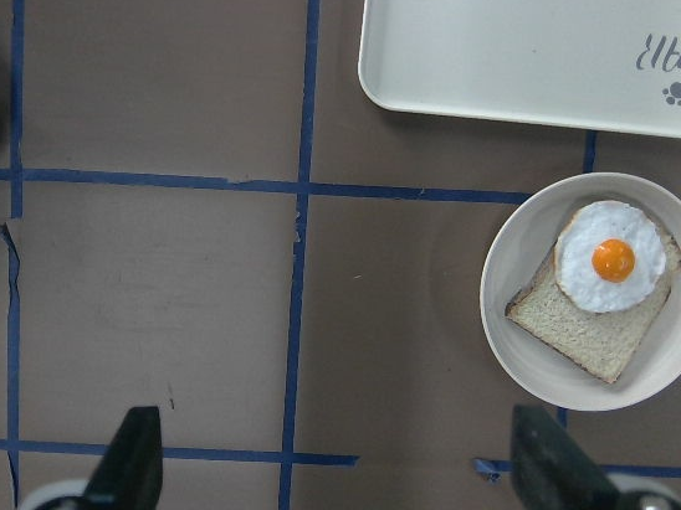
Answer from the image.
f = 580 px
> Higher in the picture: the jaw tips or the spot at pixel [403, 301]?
The spot at pixel [403, 301].
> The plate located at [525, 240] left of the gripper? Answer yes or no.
No.
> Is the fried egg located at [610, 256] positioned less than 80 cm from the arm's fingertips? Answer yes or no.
Yes.
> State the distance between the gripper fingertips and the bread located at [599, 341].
About 40.8 cm.
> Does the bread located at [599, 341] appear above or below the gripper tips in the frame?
Above.
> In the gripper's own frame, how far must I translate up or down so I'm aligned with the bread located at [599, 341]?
8.5 cm down.
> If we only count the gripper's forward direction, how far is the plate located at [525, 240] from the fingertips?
About 33.0 cm.
